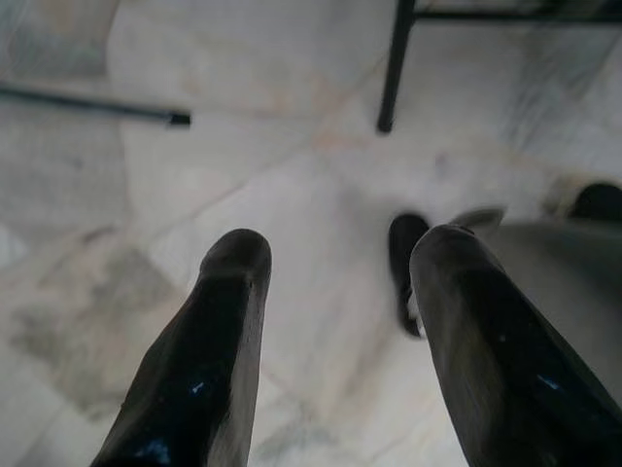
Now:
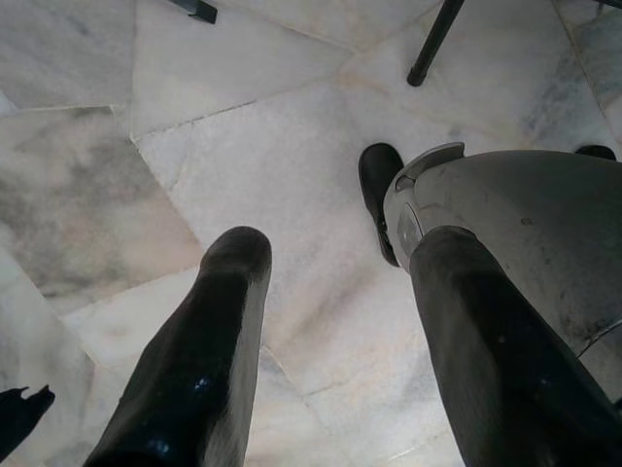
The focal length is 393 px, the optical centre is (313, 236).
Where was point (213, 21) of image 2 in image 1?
[189, 124]
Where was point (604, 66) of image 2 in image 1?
[566, 62]
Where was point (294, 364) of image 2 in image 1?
[348, 431]
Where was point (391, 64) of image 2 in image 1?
[361, 117]
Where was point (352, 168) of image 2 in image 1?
[353, 222]
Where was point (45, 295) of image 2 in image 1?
[90, 417]
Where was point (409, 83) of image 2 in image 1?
[382, 129]
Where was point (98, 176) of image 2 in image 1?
[116, 291]
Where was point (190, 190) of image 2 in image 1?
hidden
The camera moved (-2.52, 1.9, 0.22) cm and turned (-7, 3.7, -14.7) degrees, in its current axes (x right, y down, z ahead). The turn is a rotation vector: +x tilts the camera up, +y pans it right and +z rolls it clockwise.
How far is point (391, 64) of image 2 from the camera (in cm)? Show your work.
Match in image 1: (361, 117)
Lens distortion: small
With the camera's turn undone = (361, 117) rotated by (7, -3.7, 14.7) degrees = (373, 78)
Parallax in x = 373 − 391 = -18 px
Pixels from centre = 373 − 313 = 60 px
Depth = (focal length × move right − pixels from centre × move ahead) ÷ parallax = (393 × (-2.52) − 60 × 0.22) ÷ (-18) = (-990.36 − 13.2) ÷ (-18) = -1003.56 ÷ (-18) = 55.8 cm
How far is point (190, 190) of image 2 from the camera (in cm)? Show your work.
Match in image 1: hidden, so can't triangulate
Depth by eye ≈ 60.7 cm
